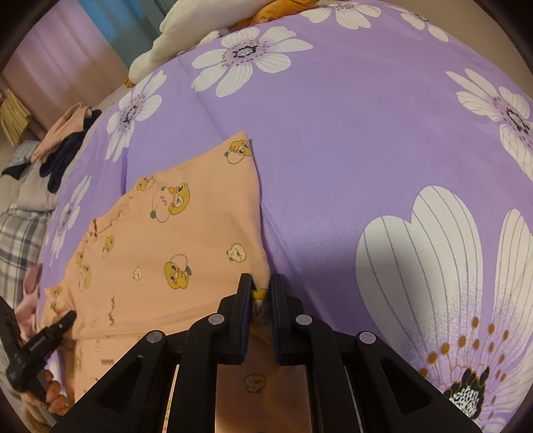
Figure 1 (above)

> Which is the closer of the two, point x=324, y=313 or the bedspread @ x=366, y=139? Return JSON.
{"answer": "point x=324, y=313"}
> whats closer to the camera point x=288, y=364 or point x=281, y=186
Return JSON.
{"answer": "point x=288, y=364"}
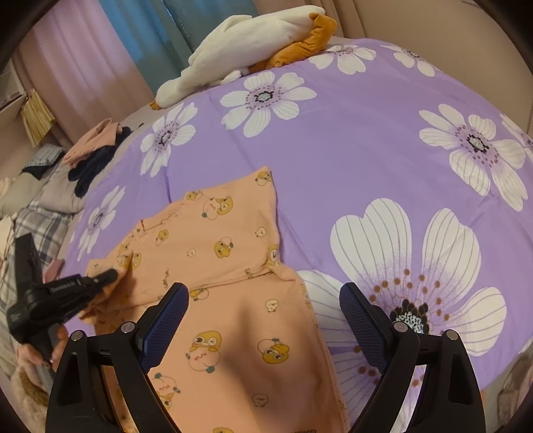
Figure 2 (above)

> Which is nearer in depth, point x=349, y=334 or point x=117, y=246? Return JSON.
{"answer": "point x=349, y=334"}
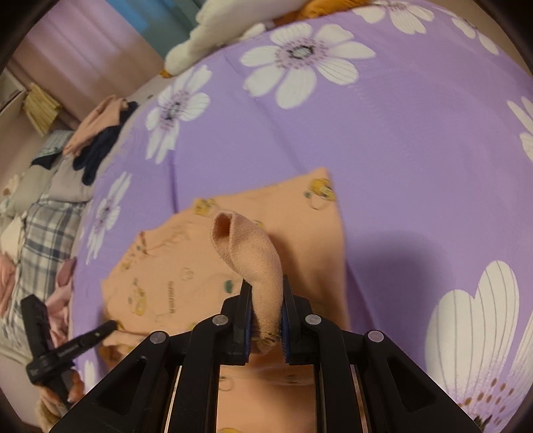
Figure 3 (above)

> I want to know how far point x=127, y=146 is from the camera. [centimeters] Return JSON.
{"answer_cm": 46.5}
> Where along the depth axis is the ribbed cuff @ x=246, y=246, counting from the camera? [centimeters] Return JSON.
{"answer_cm": 9.9}
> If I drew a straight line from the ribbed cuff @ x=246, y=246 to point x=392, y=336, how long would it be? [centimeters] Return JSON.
{"answer_cm": 10.1}
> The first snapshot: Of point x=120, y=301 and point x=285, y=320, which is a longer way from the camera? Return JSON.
{"answer": "point x=120, y=301"}
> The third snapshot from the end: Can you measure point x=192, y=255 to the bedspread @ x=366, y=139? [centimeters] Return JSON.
{"answer_cm": 15.2}
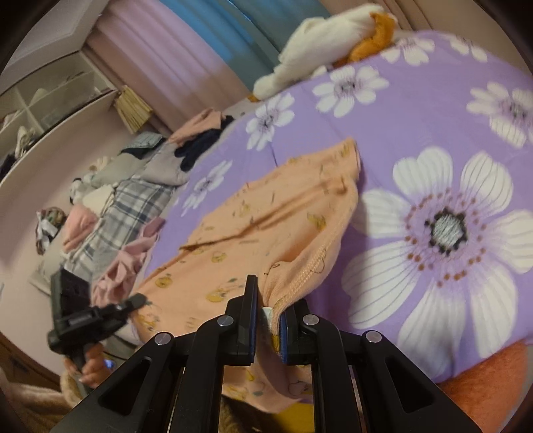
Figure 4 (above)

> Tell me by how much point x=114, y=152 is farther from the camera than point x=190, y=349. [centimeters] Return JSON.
{"answer_cm": 120.2}
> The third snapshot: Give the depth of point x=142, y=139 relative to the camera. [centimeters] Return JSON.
{"answer_cm": 43.0}
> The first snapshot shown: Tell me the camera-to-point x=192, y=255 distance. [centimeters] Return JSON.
{"answer_cm": 13.3}
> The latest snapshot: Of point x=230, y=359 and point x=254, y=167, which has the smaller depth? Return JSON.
{"answer": "point x=230, y=359"}
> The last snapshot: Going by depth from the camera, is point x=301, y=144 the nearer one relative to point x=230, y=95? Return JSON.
{"answer": true}
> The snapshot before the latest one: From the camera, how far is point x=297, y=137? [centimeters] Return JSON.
{"answer_cm": 19.6}
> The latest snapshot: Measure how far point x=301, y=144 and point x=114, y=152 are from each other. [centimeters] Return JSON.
{"answer_cm": 163.1}
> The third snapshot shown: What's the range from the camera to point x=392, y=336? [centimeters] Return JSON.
{"answer_cm": 9.3}
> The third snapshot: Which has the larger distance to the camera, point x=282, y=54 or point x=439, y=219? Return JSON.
{"answer": "point x=282, y=54"}
